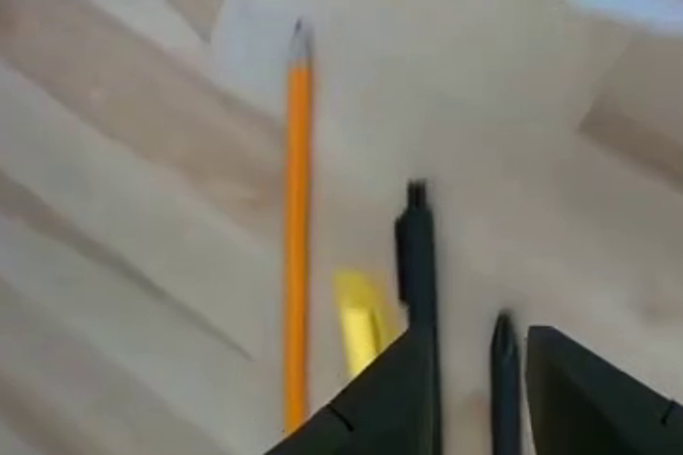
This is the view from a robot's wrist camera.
direction to move the dark pen at 412,226 to reach the orange pencil at 298,114, left or right: left
Considering only the image's vertical axis, the way the dark pen at 412,226 lies from the orange pencil at 298,114 is down.
